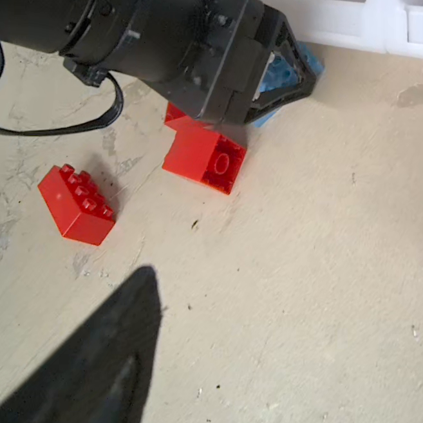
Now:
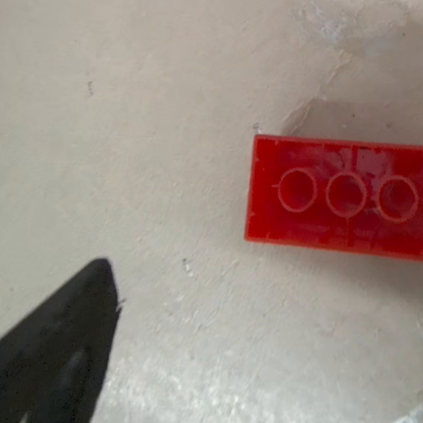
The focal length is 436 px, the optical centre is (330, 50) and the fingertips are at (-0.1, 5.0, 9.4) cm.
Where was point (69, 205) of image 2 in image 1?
[330, 260]
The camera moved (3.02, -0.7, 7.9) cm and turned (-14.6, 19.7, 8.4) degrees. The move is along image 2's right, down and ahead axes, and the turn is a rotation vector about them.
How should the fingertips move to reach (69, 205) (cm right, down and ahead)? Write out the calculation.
Same point in image 1: (330, 260)
Lens distortion: small
Corrected for the turn = (330, 260) rotated by (14.6, -19.7, -8.4) degrees = (203, 150)
Parallax in x = 203 − 69 = 134 px
Pixels from centre = 203 − 330 = -127 px
Depth = (focal length × move right − pixels from centre × move ahead) ÷ parallax = (436 × 3.02 − (-127) × 7.9) ÷ 134 = (1316.72 − (-1003.3)) ÷ 134 = 2320.02 ÷ 134 = 17.3 cm
Right of the camera ≈ -10.4 cm
Down from the camera ≈ 5.8 cm
Offset = (right, down, depth) − fingertips = (-10.4, 5.8, 17.3) − (-0.1, 5.0, 9.4) = (-10.3, 0.8, 7.9) cm
Between the fingers? no
